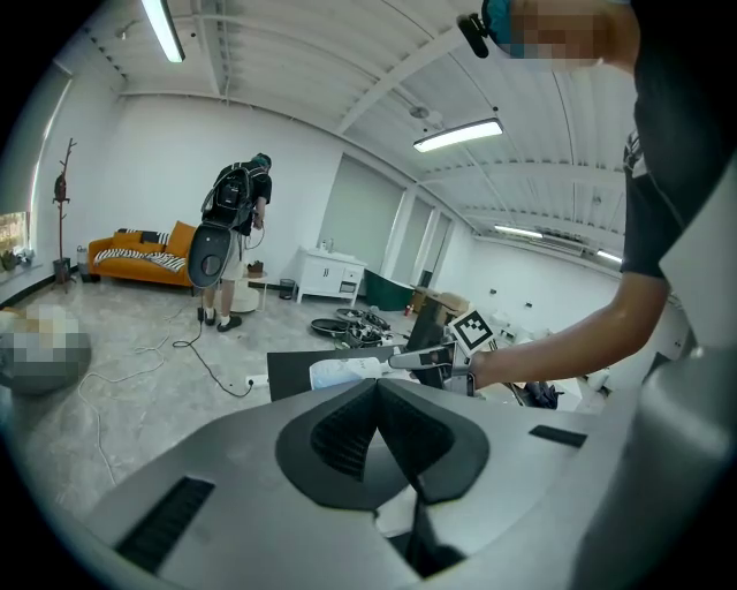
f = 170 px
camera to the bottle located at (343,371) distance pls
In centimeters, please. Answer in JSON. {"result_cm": 28.2}
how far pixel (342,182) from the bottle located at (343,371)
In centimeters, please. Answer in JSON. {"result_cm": 319.0}
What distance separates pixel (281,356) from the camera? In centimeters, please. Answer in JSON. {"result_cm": 33.5}
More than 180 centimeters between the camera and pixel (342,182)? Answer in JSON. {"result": true}
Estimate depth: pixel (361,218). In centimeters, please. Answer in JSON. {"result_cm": 312.1}
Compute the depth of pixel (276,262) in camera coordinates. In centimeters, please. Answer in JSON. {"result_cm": 254.7}
